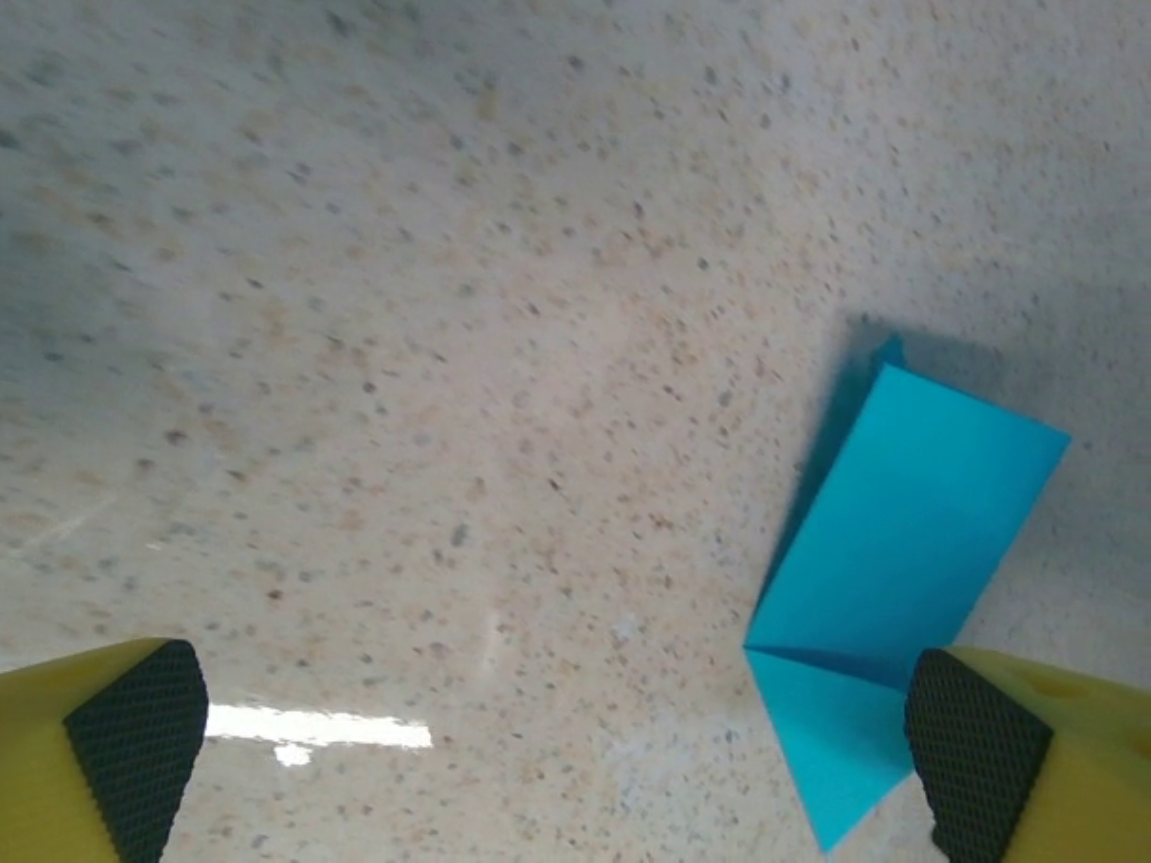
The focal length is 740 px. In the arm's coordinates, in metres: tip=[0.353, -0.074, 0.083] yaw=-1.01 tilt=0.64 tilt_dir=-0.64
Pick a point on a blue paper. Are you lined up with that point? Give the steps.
Blue paper: pixel (937, 475)
Where the gripper would land if it went straight down: (351, 499)
Offset right in the picture ≈ 0.184 m
Offset up in the picture ≈ -0.026 m, ignoring height (the point only appears above the landing spot because of the viewpoint)
Picture right, in the arm's axes = (cos(yaw), sin(yaw)) = (cos(-1.01), sin(-1.01)) = (0.532, -0.847)
Picture up, in the arm's axes = (-sin(yaw), cos(yaw)) = (0.847, 0.532)
Move = offset right * picture right + offset up * picture up = 0.184 * (0.532, -0.847) + (-0.026) * (0.847, 0.532) = (0.076, -0.170) m
Goal = tip + move = (0.353, -0.074) + (0.076, -0.170) = (0.429, -0.244) m
Distance to move = sqrt(0.076^2 + (-0.170)^2) = 0.186 m
Lined up (within 0.02 m)? 0.186 >= 0.02, so no
